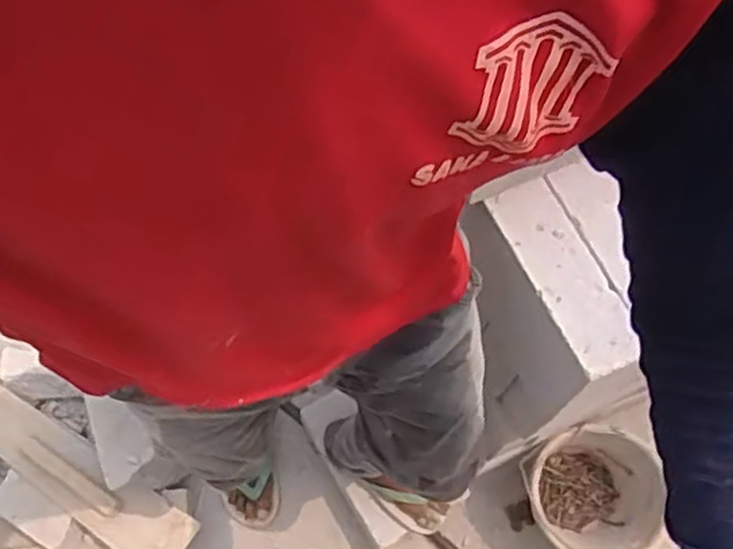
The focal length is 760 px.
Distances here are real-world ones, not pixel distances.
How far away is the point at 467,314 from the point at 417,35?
1.549 ft

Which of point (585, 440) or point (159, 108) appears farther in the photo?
point (585, 440)

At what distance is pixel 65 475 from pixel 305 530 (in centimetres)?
44.5

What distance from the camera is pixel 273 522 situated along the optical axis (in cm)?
141.0

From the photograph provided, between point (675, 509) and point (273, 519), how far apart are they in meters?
1.052

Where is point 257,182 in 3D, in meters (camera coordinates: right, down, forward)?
(-0.041, -0.034, 0.285)

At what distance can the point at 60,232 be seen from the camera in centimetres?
29.4

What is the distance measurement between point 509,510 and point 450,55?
4.335 feet

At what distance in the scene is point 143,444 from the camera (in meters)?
1.239

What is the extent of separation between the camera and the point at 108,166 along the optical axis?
0.263 meters

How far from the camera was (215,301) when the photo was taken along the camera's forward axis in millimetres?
383

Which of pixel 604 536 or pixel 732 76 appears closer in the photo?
pixel 732 76

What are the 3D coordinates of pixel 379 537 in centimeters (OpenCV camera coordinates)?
(2.4, 47.3, 136.5)

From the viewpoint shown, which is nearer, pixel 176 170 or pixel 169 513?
pixel 176 170

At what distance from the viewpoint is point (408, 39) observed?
9.62 inches

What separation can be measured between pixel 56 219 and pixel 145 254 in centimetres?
4.6

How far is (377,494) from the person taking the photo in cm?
133.7

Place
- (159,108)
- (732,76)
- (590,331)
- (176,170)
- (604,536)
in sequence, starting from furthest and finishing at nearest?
(604,536)
(590,331)
(732,76)
(176,170)
(159,108)

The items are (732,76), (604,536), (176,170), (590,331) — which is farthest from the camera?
(604,536)

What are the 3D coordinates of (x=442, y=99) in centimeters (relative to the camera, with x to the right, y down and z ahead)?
(2.6, -6.1, 26.9)

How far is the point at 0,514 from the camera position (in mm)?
1355

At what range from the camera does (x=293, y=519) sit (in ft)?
4.663

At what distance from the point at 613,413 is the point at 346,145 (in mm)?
1170
